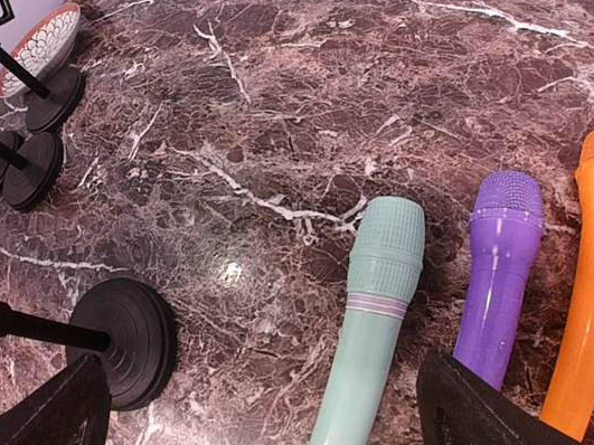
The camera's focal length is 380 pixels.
Operator: Measure how far the microphone seen at [388, 248] is from the gripper's fingertips. Answer in inches. Reply in plain English.
Robot: The gap from the gripper tips to the microphone seen at [388, 248] is around 5.2 in.
